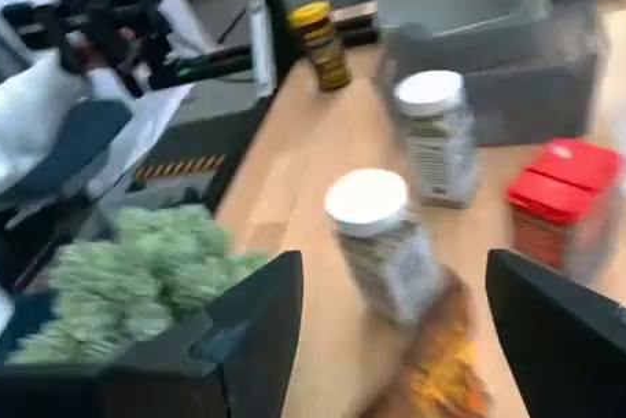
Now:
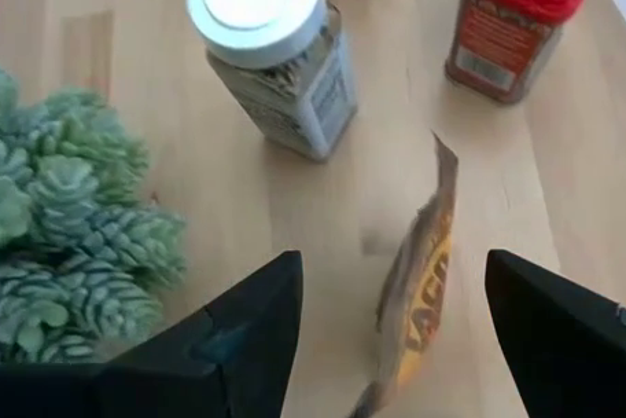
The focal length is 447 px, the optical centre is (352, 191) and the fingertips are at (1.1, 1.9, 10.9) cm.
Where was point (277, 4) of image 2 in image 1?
[377, 202]
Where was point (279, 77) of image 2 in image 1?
[373, 246]
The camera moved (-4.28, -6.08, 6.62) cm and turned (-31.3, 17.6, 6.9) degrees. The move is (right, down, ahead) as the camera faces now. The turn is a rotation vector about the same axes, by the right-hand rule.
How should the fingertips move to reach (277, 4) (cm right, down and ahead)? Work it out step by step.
Same point in image 1: (377, 202)
Lens distortion: small
With the camera's turn undone = (377, 202) rotated by (31.3, -17.6, -6.9) degrees = (211, -66)
Shift in y = -66 - 4 = -70 px
Pixels from centre = -66 - 191 = -257 px
Depth = (focal length * move down - pixels from centre * move ahead) / shift = (447 * (-6.08) - (-257) * 6.62) / (-70) = (-2717.76 - (-1701.34)) / (-70) = -1016.42 / (-70) = 14.5 cm
Right of the camera = (x - centre x) * depth / focal length = (277 - 352) * 14.5 / 447 = -2.4 cm
Down from the camera = (y - centre y) * depth / focal length = (4 - 191) * 14.5 / 447 = -6.1 cm
Offset = (right, down, depth) - fingertips = (-2.4, -6.1, 14.5) - (1.1, 1.9, 10.9) = (-3.5, -8.0, 3.6) cm
Between the fingers? no
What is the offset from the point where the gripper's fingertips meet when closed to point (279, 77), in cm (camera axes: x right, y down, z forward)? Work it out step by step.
Same point in image 1: (373, 246)
Lens distortion: small
With the camera's turn undone = (373, 246) rotated by (31.3, -17.6, -6.9) degrees = (216, -9)
Shift in y = -9 - 77 = -86 px
Pixels from centre = -9 - 191 = -200 px
Depth = (focal length * move down - pixels from centre * move ahead) / shift = (447 * (-6.08) - (-200) * 6.62) / (-86) = (-2717.76 - (-1324)) / (-86) = -1393.76 / (-86) = 16.2 cm
Right of the camera = (x - centre x) * depth / focal length = (279 - 352) * 16.2 / 447 = -2.6 cm
Down from the camera = (y - centre y) * depth / focal length = (77 - 191) * 16.2 / 447 = -4.1 cm
Offset = (right, down, depth) - fingertips = (-2.6, -4.1, 16.2) - (1.1, 1.9, 10.9) = (-3.7, -6.0, 5.3) cm
Between the fingers? no
